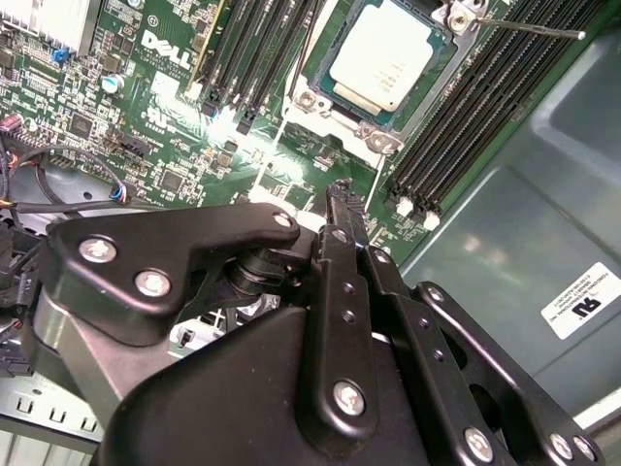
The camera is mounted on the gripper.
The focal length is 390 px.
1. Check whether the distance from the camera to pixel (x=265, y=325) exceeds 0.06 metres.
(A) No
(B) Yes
(B) Yes
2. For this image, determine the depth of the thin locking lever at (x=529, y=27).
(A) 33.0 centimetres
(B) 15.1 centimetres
(B) 15.1 centimetres
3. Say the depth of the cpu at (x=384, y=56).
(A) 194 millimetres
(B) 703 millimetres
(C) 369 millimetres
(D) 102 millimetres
(A) 194 millimetres
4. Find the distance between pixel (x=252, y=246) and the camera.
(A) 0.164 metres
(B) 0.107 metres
(B) 0.107 metres
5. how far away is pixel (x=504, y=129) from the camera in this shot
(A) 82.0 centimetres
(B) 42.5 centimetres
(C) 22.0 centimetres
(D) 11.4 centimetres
(C) 22.0 centimetres
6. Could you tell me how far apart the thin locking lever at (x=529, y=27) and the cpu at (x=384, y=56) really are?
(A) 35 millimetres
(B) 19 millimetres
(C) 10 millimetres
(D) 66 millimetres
(D) 66 millimetres
